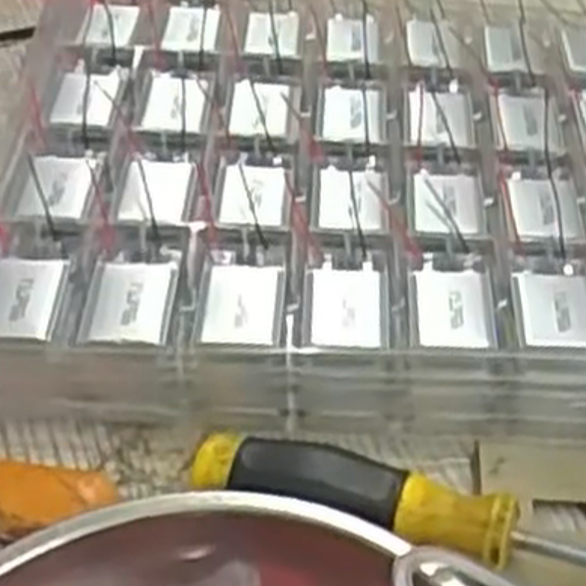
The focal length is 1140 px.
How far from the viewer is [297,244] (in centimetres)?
42.3

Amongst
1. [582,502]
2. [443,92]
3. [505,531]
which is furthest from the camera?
[443,92]

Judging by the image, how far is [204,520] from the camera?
34.6cm

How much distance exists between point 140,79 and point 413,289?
0.17 meters

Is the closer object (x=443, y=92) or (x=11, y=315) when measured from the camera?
(x=11, y=315)

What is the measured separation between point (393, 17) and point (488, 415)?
217 mm

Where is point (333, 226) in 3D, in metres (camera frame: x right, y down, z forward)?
(0.015, -0.025, 0.430)

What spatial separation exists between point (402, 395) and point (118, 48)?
0.703 feet

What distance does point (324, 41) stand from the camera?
0.52 meters

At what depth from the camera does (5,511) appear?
377 millimetres

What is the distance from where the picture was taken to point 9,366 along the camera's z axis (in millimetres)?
395

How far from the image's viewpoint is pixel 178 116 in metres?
0.47

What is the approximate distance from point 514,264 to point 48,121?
0.20 m

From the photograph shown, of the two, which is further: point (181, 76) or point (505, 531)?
point (181, 76)

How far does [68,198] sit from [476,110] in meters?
0.17

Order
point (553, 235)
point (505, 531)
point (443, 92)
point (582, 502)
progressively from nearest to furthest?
1. point (505, 531)
2. point (582, 502)
3. point (553, 235)
4. point (443, 92)

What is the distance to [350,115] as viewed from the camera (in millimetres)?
476

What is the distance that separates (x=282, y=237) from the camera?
1.396 feet

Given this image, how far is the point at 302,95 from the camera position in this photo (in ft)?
1.60

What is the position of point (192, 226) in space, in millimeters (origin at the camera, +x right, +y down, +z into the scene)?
(-37, -25, 428)

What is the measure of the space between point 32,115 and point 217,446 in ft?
0.59

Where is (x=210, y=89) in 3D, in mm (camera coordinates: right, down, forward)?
(-35, -88, 493)

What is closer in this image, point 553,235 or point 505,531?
point 505,531
